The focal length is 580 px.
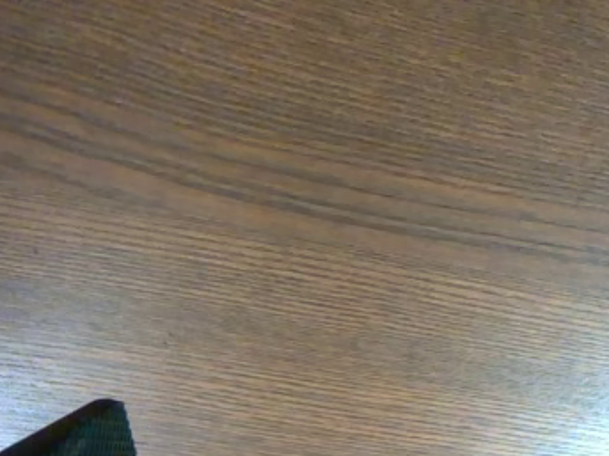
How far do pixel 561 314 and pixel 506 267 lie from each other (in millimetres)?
29

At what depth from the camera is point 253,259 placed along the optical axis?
202 millimetres

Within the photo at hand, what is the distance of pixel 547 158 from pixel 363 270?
7.4 centimetres

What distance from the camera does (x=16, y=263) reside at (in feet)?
0.682

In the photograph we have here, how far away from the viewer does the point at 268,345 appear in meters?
0.208

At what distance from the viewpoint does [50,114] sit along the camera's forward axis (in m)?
0.196

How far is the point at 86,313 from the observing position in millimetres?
210

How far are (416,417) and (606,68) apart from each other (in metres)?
0.141

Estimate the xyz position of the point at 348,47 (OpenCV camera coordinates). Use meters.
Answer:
(0.015, -0.058, 0.183)

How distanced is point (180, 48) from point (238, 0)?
2.4cm

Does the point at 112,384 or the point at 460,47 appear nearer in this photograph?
the point at 460,47

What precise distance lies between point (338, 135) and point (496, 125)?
0.173ft

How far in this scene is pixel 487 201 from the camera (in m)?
0.191

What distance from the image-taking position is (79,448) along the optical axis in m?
0.088

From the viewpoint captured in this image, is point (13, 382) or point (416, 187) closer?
point (416, 187)

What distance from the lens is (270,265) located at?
0.202 meters

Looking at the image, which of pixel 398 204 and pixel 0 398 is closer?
pixel 398 204

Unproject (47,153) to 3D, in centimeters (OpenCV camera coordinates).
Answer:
(-8.0, -2.4, 19.9)

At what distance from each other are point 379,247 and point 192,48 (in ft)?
0.285

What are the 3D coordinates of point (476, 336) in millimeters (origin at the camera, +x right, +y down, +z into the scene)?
(62, 39, 202)

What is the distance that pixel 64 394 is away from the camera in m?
0.218
